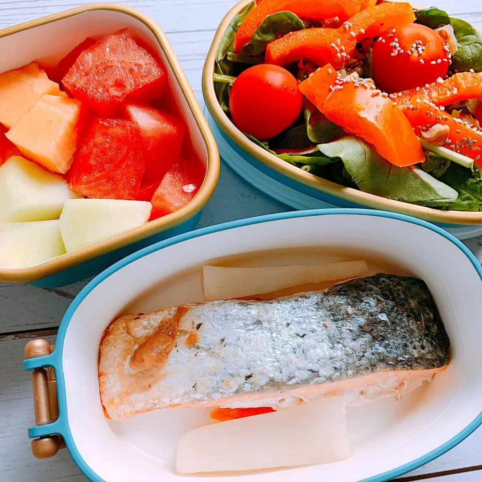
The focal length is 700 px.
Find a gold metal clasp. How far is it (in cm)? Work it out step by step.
Position in the image: (43, 399)
Edges: (38, 339), (48, 457)
Size in pixels = sqrt((48 - 38)^2 + (457 - 339)^2) = 118 px
Physical size: about 4.0 cm
Distance from the camera = focal length * physical size / size in pixels = 700 * 4.0 / 118 = 23.7 cm
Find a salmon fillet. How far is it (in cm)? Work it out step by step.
Position in the image: (277, 350)
Edges: (99, 370), (445, 332)
Size in pixels = sqrt((445 - 99)^2 + (370 - 332)^2) = 348 px
Physical size: about 12.9 cm
Distance from the camera = focal length * physical size / size in pixels = 700 * 12.9 / 348 = 25.9 cm
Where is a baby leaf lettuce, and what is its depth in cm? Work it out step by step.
Position in the image: (388, 174)
Edges: (320, 144), (452, 204)
Size in pixels = sqrt((452 - 320)^2 + (204 - 144)^2) = 145 px
Physical size: about 5.5 cm
Distance from the camera = focal length * physical size / size in pixels = 700 * 5.5 / 145 = 26.6 cm
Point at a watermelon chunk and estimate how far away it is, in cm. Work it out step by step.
Position in the image: (115, 74)
Edges: (62, 81), (163, 69)
Size in pixels = sqrt((163 - 62)^2 + (81 - 69)^2) = 102 px
Physical size: about 4.0 cm
Distance from the camera = focal length * physical size / size in pixels = 700 * 4.0 / 102 = 27.5 cm
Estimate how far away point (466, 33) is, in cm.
28.7
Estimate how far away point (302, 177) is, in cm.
26.0
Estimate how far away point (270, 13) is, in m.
0.276
